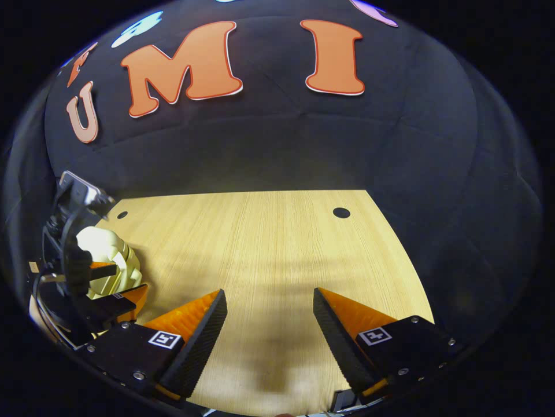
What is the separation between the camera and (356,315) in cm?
9.5

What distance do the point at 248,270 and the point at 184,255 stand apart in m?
0.19

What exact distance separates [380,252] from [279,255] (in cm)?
25.8

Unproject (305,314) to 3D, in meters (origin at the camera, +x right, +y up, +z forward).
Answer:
(0.058, -0.227, 0.299)

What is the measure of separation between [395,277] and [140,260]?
0.68 meters

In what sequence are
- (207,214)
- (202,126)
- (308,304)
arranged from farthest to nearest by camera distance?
1. (207,214)
2. (202,126)
3. (308,304)

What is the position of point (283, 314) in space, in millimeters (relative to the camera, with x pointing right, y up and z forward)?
(15, -228, 302)

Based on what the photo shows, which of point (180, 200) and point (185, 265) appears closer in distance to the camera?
point (185, 265)

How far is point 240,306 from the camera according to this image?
1.050 feet

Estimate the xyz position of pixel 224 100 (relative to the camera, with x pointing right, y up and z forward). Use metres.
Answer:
(-0.135, 0.326, 0.400)

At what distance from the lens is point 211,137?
0.48 m

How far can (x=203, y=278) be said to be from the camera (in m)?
0.38

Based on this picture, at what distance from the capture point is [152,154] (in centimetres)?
50.1

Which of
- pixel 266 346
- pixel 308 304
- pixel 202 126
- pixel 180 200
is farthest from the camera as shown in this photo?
pixel 180 200

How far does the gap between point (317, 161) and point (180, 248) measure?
0.50m

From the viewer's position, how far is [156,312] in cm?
28.4

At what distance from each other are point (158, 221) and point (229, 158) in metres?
0.35

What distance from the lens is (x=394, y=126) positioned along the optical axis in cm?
43.6

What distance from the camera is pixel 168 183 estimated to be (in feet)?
1.97

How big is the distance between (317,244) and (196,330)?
1.306 ft

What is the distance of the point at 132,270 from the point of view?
329 mm

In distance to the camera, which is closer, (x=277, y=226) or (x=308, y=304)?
(x=308, y=304)
